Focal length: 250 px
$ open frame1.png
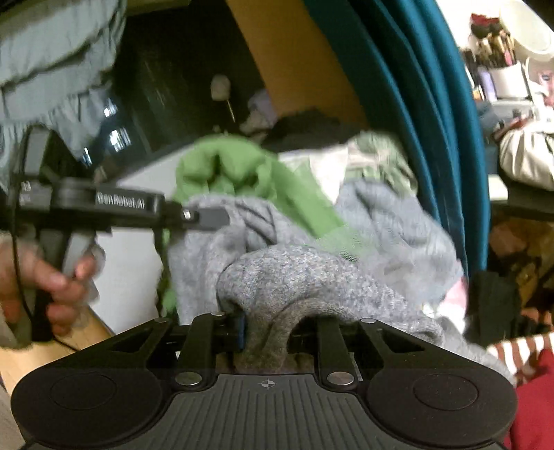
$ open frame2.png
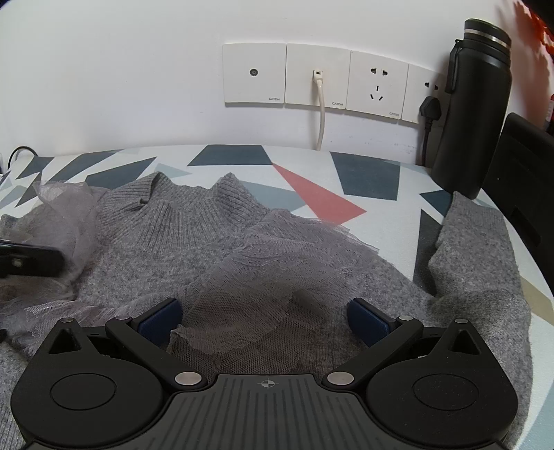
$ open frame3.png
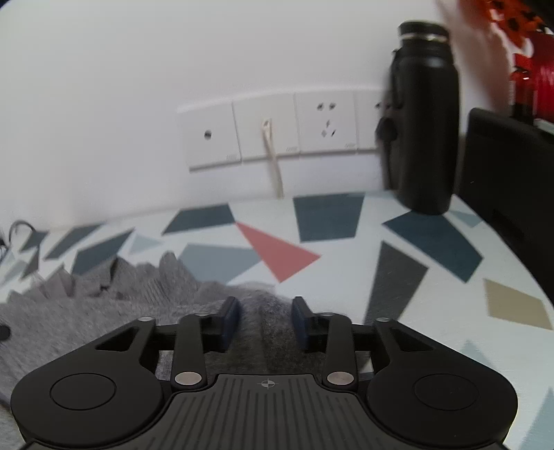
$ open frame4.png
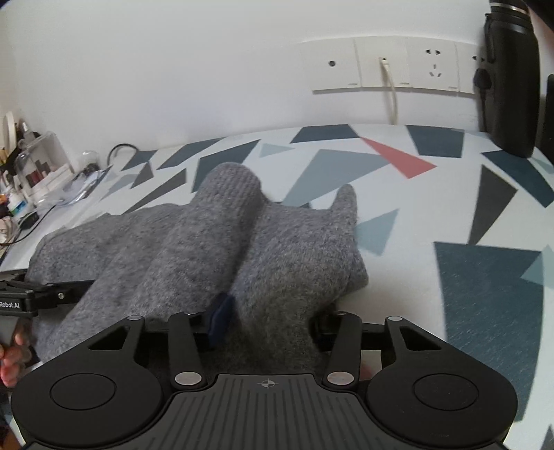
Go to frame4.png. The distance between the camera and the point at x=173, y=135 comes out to fifty-five centimetres.
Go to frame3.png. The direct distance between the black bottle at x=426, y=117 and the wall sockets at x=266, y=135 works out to twenty-two centimetres.
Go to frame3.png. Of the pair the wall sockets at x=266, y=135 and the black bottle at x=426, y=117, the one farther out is the wall sockets.
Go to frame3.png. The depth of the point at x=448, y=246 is twenty-three centimetres.
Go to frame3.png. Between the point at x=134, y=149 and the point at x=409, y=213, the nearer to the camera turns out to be the point at x=409, y=213.
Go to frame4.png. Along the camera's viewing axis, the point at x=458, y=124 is thirty-one centimetres out.
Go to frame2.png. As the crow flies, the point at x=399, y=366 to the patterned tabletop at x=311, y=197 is twenty-one centimetres.
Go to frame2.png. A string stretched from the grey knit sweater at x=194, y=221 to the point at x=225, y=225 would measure three centimetres.
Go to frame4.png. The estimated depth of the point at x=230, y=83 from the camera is forty-two centimetres.
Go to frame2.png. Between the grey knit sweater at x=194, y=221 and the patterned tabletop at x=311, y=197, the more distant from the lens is the patterned tabletop.
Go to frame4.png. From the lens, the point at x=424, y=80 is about twenty-nine centimetres away.
